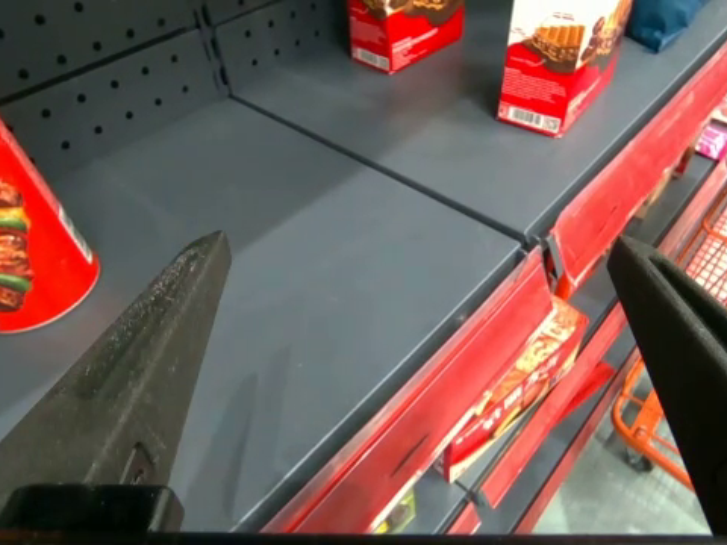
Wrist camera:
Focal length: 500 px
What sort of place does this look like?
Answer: a store aisle with shelves
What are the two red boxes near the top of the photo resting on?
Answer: a grey shelf
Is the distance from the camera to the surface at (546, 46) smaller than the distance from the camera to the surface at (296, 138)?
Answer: yep
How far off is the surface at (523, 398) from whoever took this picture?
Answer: 54.3 cm
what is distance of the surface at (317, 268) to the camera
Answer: 26.4 cm
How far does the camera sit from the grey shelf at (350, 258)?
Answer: 26.8 cm
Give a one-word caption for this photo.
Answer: Shelving
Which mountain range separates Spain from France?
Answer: the Pyrenees
